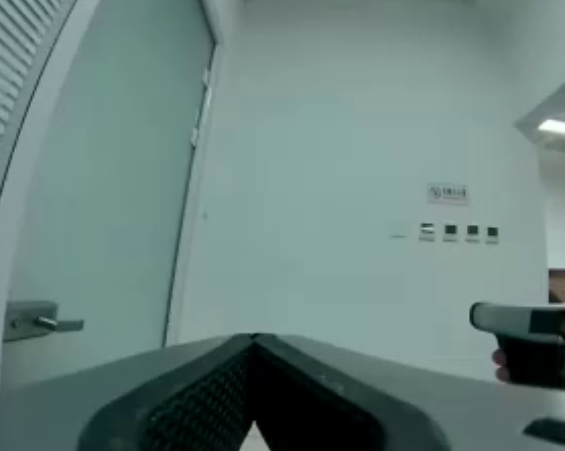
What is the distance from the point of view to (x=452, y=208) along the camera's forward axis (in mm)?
1577

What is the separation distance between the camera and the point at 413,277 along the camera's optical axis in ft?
4.928

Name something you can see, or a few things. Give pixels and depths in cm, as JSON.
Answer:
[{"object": "door", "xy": [98, 179], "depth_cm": 67.5}]

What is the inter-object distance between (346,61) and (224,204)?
116.4 cm

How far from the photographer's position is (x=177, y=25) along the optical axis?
0.971m

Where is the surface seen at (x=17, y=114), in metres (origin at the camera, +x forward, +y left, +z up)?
(0.362, 0.420, 0.170)

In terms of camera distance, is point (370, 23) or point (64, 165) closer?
point (64, 165)

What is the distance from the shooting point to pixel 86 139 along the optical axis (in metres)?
0.601

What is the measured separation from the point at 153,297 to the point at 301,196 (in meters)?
0.859

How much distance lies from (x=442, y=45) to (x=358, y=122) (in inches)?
37.41

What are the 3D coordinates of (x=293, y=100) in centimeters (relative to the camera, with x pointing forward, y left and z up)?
(166.5, -7.4, 71.2)

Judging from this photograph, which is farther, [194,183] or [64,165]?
[194,183]

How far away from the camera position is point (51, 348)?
0.553 meters

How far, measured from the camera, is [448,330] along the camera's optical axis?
1456 mm

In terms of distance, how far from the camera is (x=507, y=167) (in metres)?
1.639

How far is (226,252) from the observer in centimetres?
147.4

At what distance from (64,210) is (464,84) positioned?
221.5 cm
